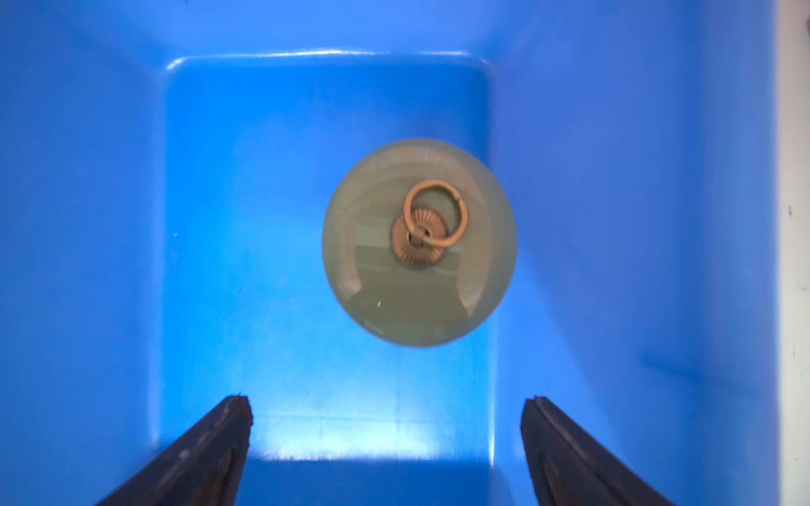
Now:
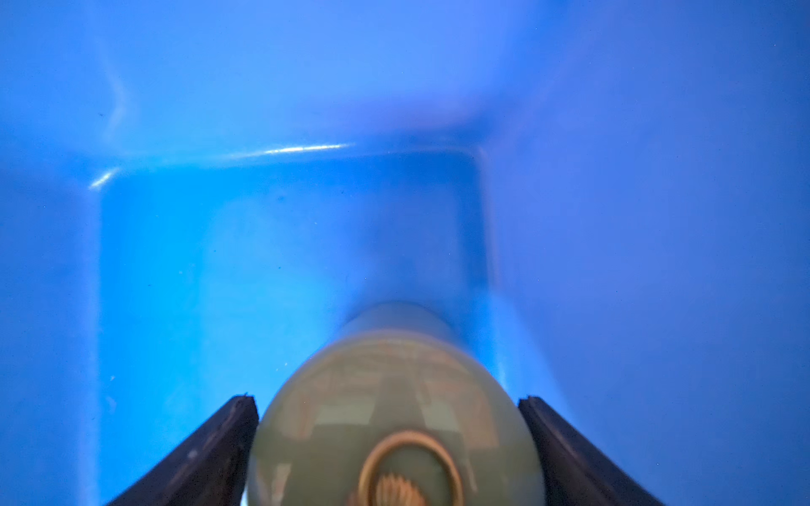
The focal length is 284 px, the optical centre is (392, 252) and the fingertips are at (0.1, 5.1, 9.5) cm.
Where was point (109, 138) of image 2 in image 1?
[181, 28]
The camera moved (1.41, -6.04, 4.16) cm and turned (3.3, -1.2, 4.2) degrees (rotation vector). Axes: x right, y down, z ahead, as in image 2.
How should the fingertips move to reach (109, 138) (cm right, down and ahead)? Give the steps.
Match in image 1: (181, 28)
Lens distortion: small
Without the rotation = (181, 28) rotated by (-3.3, 1.2, -4.2) degrees = (184, 71)
Shift in x = 184 − 109 = 75 px
Pixels from centre = 184 − 392 = -208 px
Depth = (focal length × move right − pixels from centre × move ahead) / shift = (284 × 1.41 − (-208) × 4.16) / 75 = (400.44 − (-865.28)) / 75 = 1265.72 / 75 = 16.9 cm
Right of the camera ≈ -16.9 cm
Down from the camera ≈ -6.3 cm
Offset = (right, down, depth) − fingertips = (-16.9, -6.3, 16.9) − (0.1, 5.1, 9.5) = (-17.0, -11.4, 7.4) cm
Between the fingers? no
